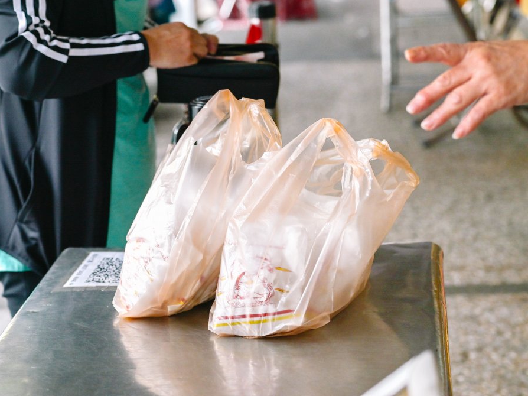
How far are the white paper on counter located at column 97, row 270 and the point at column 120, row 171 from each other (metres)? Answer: roughly 0.35m
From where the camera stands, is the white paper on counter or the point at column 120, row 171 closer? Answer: the white paper on counter
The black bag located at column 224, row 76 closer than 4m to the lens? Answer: yes
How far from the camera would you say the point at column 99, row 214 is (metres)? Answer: roughly 1.77m
